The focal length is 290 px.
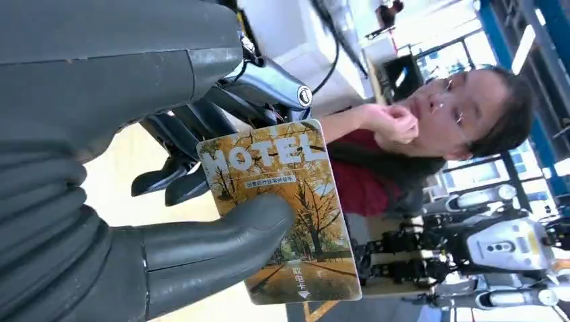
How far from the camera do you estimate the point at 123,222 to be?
1.267 ft

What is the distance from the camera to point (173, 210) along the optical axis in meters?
0.462
